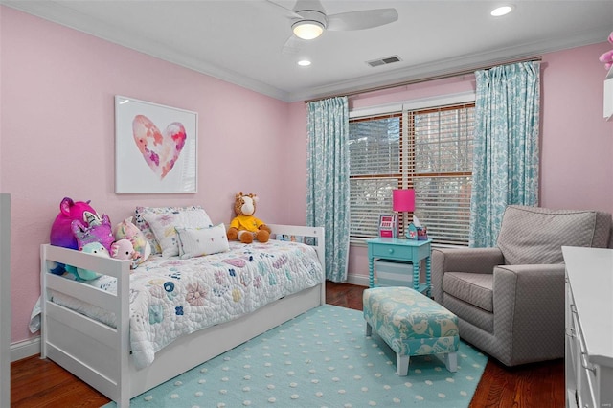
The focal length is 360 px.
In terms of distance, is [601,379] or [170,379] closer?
[601,379]

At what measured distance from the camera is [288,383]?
213 cm

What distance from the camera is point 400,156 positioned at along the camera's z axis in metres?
4.11

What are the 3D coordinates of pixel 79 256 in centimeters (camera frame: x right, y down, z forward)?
(-135, 31, 216)

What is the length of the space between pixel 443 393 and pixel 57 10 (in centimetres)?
352

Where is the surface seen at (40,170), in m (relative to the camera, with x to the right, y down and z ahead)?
(-1.83, -0.23, 2.51)

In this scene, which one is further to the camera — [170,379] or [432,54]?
[432,54]

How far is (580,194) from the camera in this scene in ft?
10.1

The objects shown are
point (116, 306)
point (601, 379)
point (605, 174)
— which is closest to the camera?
point (601, 379)

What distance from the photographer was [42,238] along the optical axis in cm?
254

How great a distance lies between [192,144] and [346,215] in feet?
6.26

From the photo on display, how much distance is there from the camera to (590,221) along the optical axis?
8.39 feet

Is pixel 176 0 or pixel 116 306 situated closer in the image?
pixel 116 306

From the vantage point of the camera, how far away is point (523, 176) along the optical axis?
3.26 m

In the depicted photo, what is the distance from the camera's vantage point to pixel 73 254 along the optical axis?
7.29 feet

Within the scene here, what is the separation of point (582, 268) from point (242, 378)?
184 cm

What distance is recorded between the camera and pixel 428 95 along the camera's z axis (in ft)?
12.7

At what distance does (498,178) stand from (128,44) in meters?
3.43

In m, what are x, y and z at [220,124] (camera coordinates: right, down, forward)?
(-0.92, -0.85, 3.91)

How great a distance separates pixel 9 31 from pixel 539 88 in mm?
4083

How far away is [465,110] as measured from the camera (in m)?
3.69

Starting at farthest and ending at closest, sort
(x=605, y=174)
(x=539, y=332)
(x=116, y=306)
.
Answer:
(x=605, y=174), (x=539, y=332), (x=116, y=306)

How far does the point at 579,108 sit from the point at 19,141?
4275 millimetres
